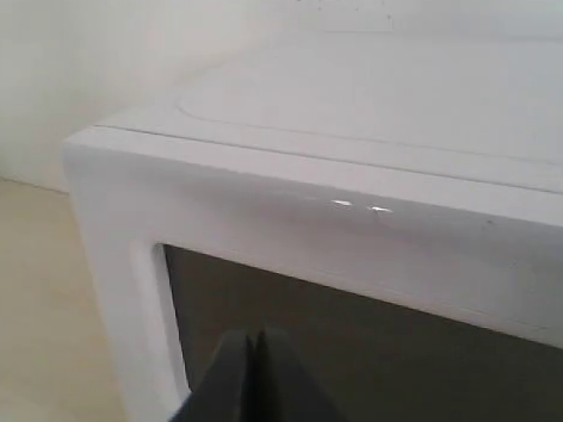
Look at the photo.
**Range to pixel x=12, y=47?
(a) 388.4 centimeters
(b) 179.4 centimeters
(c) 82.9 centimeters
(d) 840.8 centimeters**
c

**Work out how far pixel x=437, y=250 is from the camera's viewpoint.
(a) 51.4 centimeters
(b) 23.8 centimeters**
b

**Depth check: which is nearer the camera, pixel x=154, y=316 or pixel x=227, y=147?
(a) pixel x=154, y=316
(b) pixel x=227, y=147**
b

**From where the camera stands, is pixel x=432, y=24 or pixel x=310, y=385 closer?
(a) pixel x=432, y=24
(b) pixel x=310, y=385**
b

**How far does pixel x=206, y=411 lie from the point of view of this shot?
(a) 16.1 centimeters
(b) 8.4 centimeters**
b

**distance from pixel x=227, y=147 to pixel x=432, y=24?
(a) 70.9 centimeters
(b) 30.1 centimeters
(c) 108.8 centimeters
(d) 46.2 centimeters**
b

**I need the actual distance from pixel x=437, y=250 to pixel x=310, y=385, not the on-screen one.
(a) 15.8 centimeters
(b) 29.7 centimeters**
a

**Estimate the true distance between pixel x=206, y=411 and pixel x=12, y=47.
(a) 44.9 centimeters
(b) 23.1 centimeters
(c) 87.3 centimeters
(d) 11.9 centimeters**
c

